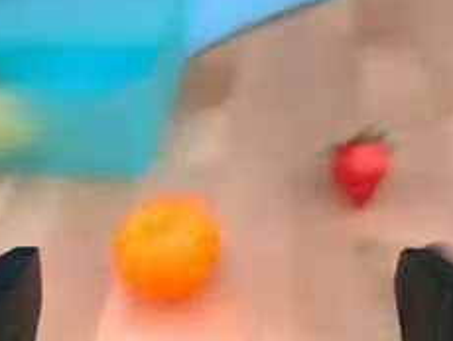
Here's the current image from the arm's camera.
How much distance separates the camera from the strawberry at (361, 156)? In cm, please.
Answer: Roughly 34.7 cm.
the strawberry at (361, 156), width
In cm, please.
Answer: Roughly 3.4 cm.
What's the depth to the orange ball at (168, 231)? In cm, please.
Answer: Roughly 29.7 cm.
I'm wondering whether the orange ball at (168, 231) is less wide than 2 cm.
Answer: No.
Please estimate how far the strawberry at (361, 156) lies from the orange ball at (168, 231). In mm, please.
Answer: Roughly 122 mm.
